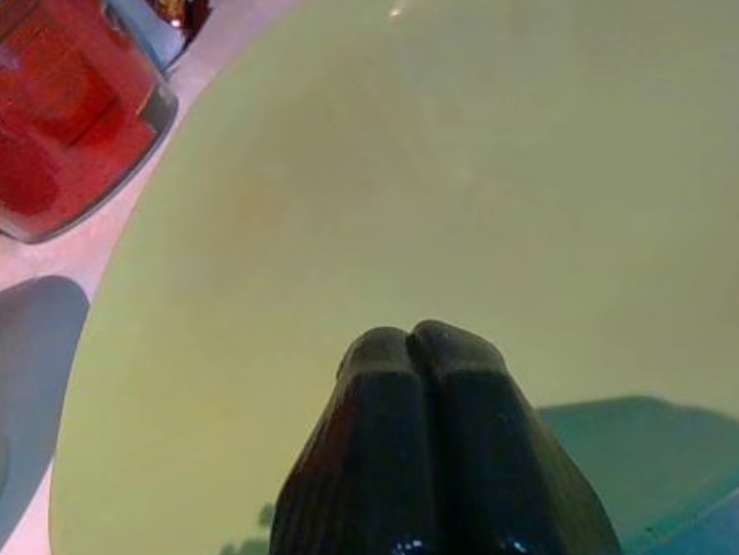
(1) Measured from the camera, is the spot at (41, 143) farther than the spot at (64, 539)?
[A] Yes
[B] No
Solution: A
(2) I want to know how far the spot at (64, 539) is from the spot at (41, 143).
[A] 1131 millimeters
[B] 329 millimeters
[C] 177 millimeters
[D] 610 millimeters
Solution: C
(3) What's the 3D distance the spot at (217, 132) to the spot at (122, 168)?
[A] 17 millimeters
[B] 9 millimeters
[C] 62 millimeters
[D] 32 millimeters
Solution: C
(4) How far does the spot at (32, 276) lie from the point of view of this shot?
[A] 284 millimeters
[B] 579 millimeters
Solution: A
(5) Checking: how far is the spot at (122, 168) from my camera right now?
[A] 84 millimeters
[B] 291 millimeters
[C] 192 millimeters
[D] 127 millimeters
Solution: B
